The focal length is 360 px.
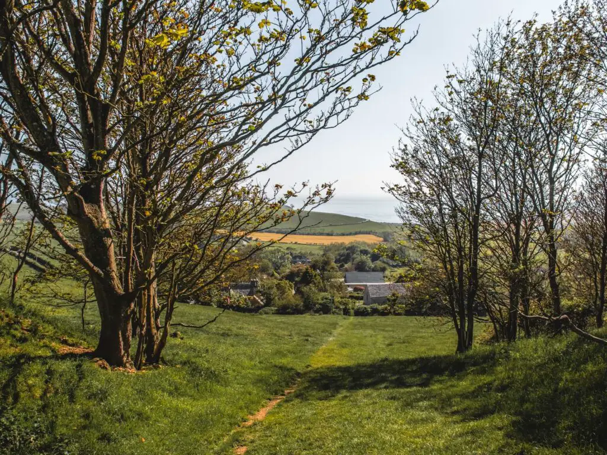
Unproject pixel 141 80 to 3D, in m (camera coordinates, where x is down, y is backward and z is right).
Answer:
(-2.79, -6.86, -3.09)

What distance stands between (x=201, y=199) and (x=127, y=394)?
528cm

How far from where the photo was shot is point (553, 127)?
1616 centimetres

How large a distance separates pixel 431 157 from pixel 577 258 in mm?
9507

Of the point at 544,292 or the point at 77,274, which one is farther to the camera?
the point at 544,292

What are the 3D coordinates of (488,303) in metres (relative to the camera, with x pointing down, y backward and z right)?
(3.75, -17.88, 9.16)

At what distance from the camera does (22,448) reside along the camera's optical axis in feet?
19.6

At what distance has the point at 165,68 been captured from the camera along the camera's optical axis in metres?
9.85

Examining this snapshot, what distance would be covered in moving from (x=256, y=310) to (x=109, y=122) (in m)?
53.8

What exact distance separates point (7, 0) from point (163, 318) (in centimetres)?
2557

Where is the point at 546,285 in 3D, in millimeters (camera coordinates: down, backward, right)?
(3027, -18875, 12744)

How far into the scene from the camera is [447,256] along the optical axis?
59.0 feet

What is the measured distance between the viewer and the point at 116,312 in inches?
395

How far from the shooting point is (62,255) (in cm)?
1375

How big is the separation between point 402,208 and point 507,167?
198 inches

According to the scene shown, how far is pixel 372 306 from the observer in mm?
61344

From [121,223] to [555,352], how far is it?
549 inches

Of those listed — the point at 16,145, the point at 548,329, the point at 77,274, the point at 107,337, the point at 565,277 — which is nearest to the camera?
the point at 16,145

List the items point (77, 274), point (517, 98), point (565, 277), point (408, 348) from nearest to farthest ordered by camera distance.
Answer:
point (77, 274), point (517, 98), point (565, 277), point (408, 348)

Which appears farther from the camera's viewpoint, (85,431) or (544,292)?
(544,292)

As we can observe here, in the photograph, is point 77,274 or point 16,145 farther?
point 77,274

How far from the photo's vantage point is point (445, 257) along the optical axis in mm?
17312

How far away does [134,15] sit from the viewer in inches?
344
